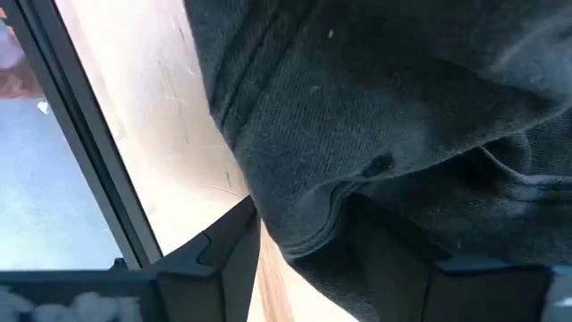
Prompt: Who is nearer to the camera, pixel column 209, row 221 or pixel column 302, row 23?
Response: Pixel column 302, row 23.

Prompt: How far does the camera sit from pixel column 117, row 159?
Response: 12 cm.

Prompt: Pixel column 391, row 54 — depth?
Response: 8 cm.

